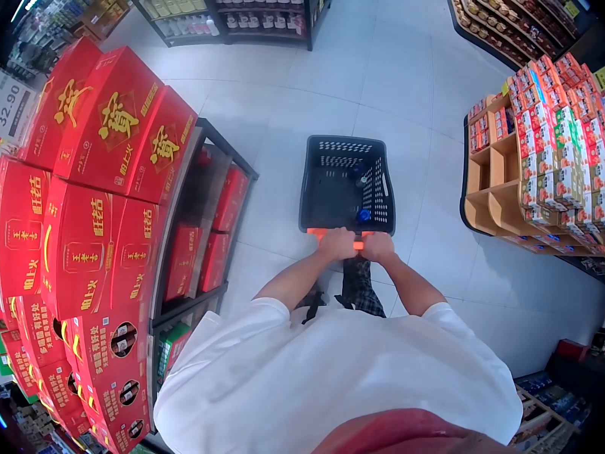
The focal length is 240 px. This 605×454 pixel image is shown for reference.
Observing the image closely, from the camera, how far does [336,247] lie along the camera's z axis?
2.069 ft

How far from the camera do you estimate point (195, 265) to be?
1025 mm

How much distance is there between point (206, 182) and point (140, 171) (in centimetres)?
49.5

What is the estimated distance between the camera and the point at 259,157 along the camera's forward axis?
61.78 inches

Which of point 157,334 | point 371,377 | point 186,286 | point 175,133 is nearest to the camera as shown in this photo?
point 371,377

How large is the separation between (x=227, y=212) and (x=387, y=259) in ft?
2.973

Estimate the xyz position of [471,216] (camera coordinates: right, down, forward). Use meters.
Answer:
(1.191, -0.058, 1.335)

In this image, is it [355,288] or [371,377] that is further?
[355,288]

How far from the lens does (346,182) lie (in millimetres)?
1434

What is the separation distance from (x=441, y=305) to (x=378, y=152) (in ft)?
2.830

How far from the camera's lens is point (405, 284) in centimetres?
49.4

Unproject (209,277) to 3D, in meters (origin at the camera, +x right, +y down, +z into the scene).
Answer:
(-0.499, 0.281, 1.183)

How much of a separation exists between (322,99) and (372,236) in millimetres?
1306

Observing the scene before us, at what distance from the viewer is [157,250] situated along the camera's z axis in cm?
67.7

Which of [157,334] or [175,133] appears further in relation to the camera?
[157,334]

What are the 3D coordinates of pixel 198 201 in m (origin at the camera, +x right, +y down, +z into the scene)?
(-0.465, -0.112, 0.977)

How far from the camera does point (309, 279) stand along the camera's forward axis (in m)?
0.516

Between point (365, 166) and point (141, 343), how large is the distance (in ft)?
4.505

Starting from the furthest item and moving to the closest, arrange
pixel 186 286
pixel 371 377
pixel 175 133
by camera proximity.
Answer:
1. pixel 186 286
2. pixel 175 133
3. pixel 371 377

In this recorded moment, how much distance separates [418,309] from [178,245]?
33.49 inches

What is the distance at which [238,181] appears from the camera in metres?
1.241

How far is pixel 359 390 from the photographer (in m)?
0.193

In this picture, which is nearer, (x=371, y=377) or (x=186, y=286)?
(x=371, y=377)
